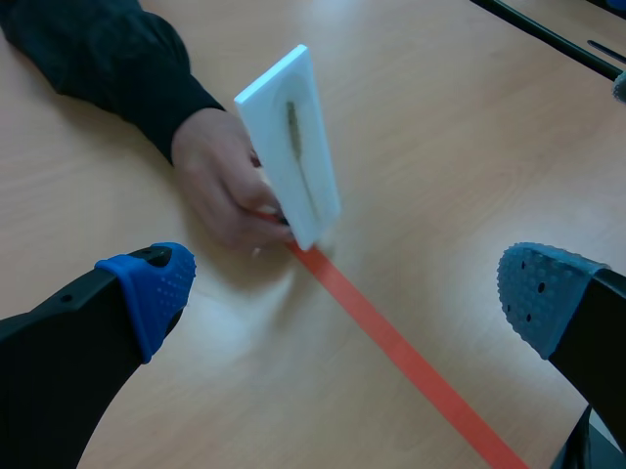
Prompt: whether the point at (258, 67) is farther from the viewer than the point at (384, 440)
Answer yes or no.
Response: yes

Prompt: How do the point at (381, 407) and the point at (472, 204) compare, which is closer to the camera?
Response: the point at (381, 407)

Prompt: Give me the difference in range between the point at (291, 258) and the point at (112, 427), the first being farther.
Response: roughly 8.0 cm

